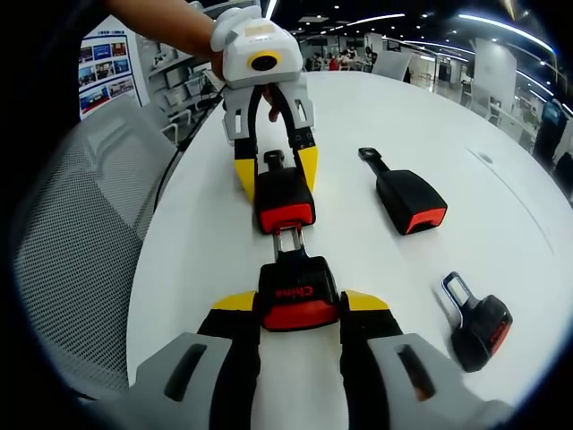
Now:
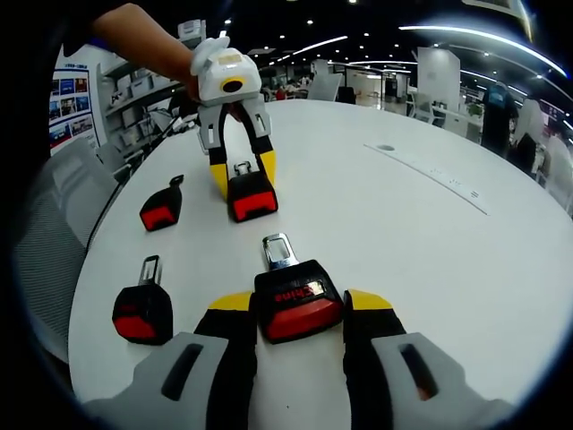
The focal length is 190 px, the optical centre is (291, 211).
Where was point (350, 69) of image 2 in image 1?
[404, 47]
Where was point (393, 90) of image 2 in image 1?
[447, 76]
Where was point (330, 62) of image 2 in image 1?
[385, 37]
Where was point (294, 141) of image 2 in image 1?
[399, 126]
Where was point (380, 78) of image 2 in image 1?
[434, 61]
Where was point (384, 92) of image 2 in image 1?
[437, 76]
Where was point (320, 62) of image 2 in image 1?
[375, 36]
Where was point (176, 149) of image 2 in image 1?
hidden
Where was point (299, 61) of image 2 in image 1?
[352, 33]
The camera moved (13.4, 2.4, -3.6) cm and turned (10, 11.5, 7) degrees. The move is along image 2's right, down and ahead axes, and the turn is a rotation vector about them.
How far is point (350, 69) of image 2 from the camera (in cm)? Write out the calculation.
In image 1: (404, 47)
Lens distortion: too large to triangulate
Estimated depth: about 470.1 cm
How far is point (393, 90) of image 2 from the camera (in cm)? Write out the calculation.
In image 1: (447, 76)
Lens distortion: too large to triangulate
Estimated depth: about 428.7 cm
